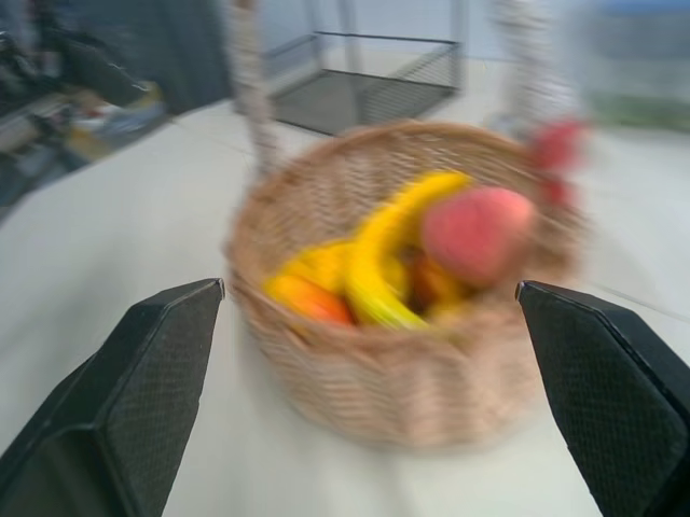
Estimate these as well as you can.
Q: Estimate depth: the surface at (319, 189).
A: 31.8 centimetres
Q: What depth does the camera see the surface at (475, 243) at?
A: 22.2 centimetres
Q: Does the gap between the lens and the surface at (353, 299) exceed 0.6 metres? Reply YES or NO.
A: NO
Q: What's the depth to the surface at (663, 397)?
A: 5.8 centimetres
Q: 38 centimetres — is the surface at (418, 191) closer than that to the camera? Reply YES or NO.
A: YES
